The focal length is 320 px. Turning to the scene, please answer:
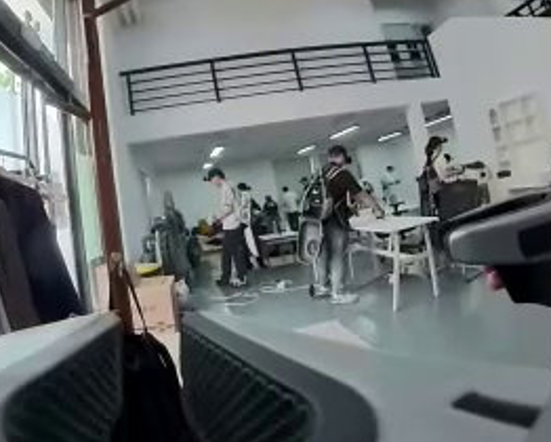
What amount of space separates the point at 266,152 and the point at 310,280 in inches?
104.46

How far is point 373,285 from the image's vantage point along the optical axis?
3890mm

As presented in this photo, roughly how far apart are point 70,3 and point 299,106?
154.81 inches

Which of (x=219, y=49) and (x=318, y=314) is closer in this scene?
(x=318, y=314)

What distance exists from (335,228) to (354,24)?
4083mm

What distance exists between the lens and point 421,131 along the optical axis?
19.472 ft

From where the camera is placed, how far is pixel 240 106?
5.01 metres

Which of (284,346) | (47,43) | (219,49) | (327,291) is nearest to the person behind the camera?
(284,346)

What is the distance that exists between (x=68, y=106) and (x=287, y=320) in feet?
10.08

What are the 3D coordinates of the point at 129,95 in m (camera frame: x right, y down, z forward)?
(-2.254, -2.019, 4.462)

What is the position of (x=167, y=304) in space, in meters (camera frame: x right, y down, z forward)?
(-0.961, 0.807, 2.878)

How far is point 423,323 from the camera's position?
8.748 ft

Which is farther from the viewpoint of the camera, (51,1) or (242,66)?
(242,66)

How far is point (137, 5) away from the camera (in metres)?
4.27

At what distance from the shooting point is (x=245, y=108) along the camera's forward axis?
5030mm

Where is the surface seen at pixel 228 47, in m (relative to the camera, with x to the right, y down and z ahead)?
(-0.632, -2.876, 4.848)

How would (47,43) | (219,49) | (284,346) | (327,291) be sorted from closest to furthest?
(284,346), (47,43), (327,291), (219,49)

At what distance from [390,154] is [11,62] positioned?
246.29 inches

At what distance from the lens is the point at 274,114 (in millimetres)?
5170

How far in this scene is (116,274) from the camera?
46.9 centimetres

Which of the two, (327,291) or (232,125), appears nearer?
(327,291)

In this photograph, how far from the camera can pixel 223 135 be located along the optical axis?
5.05 m

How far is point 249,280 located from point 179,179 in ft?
6.76
